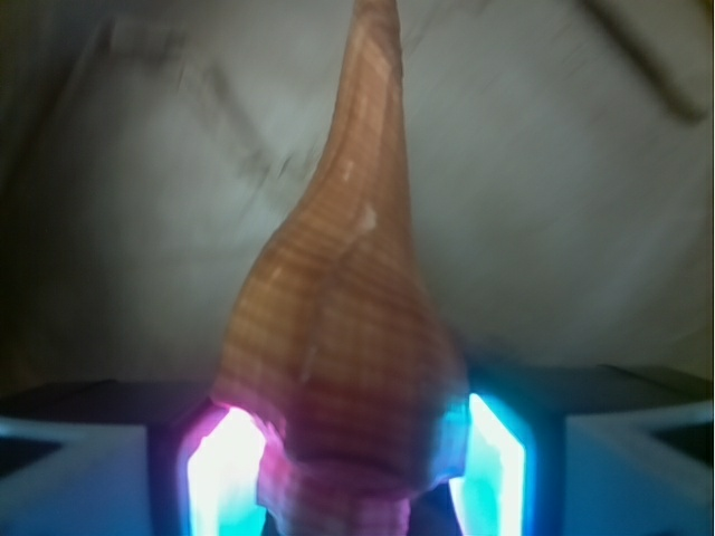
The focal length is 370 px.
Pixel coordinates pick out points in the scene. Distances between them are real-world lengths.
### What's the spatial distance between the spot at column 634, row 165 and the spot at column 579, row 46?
4.0 centimeters

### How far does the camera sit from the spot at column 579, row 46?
10.5 centimeters

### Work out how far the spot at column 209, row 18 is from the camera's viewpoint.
10.8 centimeters

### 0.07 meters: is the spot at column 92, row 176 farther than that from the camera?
yes

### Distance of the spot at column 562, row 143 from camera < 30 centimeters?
yes

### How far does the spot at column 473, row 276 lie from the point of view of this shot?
11.2 centimeters

